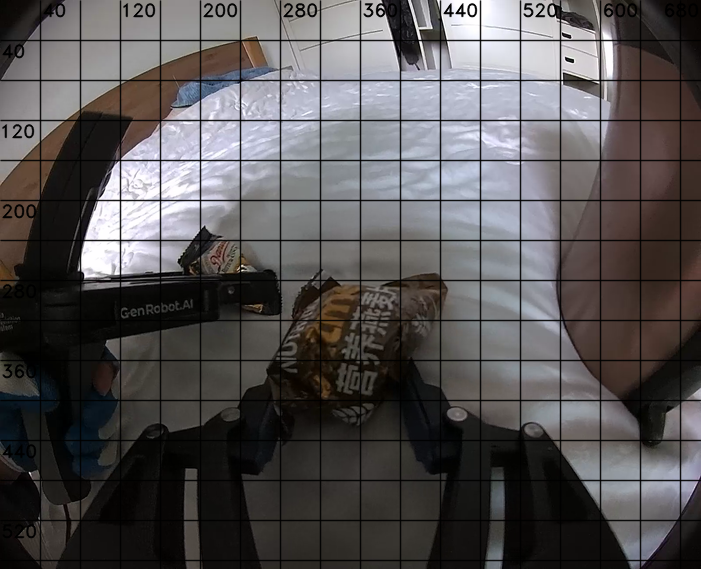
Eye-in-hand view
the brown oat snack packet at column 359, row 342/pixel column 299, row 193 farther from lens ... pixel column 299, row 193
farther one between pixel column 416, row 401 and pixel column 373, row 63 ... pixel column 373, row 63
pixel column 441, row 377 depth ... 10.8 cm
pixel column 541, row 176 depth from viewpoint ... 19.1 cm
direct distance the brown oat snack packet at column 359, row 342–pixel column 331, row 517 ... 7.4 cm
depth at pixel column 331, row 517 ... 8.0 cm
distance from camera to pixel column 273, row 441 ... 8.0 cm
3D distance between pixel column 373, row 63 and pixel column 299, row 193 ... 190.5 cm
